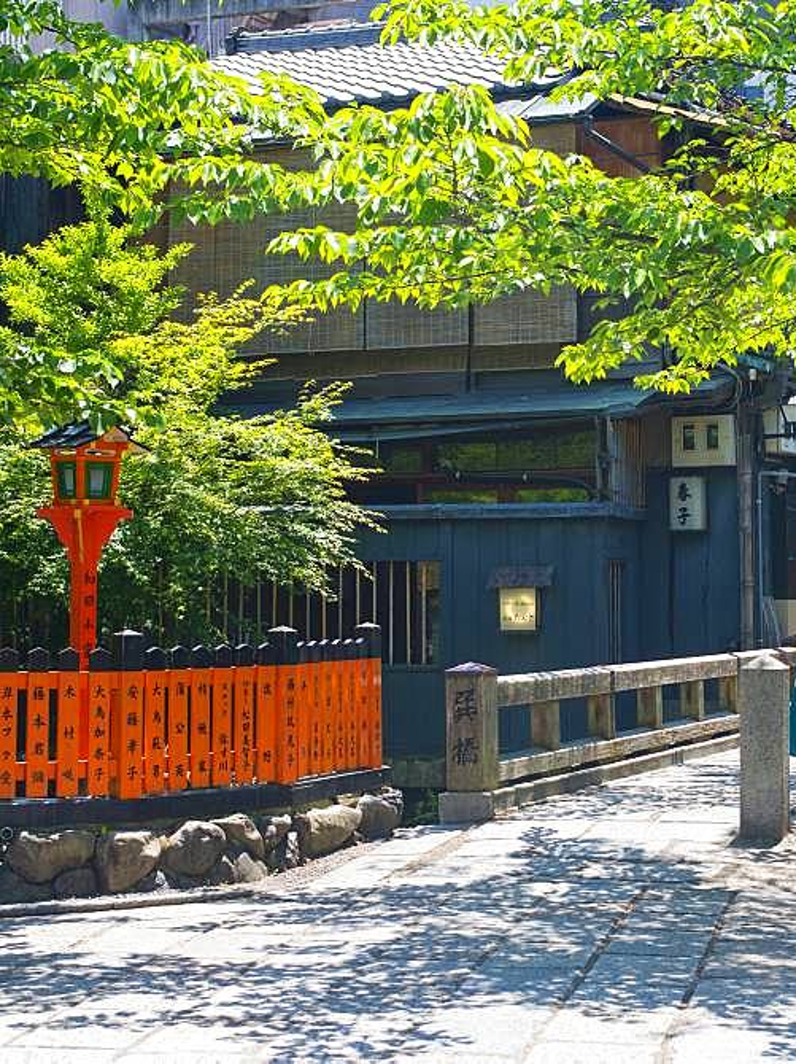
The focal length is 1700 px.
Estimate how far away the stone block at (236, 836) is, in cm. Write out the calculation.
Endpoints: (232, 814), (260, 858)
Actual size ≈ 31.7 cm
Size in the image = √((260 − 232)² + (858 − 814)²) = 52 px
Depth = focal length × actual size ÷ size in the image = 1700 × 31.7 ÷ 52 = 1036.3 cm
